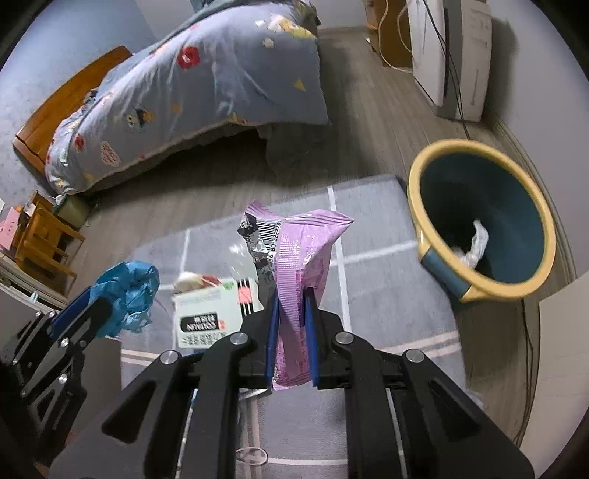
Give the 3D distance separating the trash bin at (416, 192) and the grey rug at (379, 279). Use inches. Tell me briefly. roughly 4.7 inches
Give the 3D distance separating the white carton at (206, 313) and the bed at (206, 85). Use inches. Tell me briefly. roughly 23.4 inches
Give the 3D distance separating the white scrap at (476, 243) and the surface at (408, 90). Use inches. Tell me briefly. roughly 36.0 inches
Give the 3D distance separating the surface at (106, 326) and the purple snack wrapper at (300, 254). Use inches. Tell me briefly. roughly 5.8 inches
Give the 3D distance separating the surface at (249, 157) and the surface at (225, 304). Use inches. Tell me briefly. roughly 27.3 inches
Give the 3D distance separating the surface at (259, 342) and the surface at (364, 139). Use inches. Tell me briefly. roughly 30.6 inches
